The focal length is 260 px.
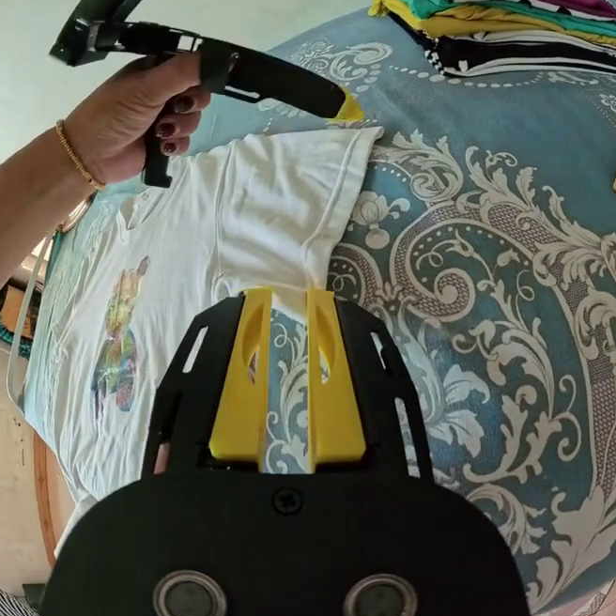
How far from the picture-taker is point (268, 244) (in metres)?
0.254

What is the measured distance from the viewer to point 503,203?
0.161 m

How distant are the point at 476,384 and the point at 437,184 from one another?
15.7cm

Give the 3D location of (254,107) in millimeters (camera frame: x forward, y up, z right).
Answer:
(394, 370, -94)

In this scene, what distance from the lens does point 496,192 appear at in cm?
16.5

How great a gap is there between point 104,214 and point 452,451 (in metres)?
0.978

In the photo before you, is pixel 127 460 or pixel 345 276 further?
pixel 127 460

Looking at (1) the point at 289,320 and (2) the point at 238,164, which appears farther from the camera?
(2) the point at 238,164

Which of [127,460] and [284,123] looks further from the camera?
[284,123]

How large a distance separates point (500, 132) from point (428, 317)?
0.195 meters

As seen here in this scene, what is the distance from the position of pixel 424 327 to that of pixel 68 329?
773 millimetres

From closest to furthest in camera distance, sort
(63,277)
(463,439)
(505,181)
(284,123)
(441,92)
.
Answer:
(463,439) → (505,181) → (441,92) → (284,123) → (63,277)

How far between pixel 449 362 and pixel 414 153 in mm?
187

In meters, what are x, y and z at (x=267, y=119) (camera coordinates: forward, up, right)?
(0.355, 0.303, -0.062)

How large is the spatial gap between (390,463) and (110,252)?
659 millimetres

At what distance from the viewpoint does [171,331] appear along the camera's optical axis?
11.28 inches

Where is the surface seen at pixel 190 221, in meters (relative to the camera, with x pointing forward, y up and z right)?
(0.347, 0.127, -0.172)

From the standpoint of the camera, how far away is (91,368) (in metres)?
0.376

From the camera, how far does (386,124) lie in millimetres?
238

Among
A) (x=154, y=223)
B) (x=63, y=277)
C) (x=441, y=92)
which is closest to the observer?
(x=441, y=92)

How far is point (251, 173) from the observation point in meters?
0.304

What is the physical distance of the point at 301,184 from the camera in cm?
25.6

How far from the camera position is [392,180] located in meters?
0.213
